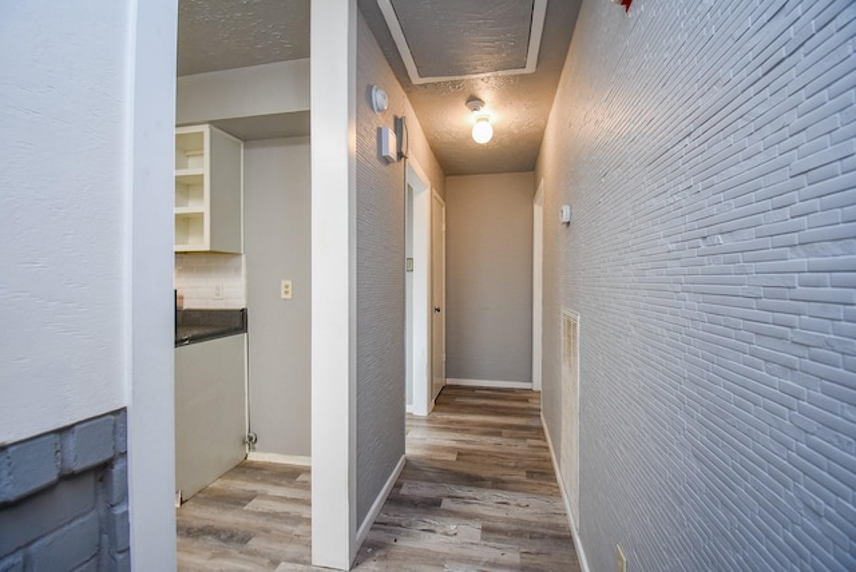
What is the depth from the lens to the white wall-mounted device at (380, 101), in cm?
172.4
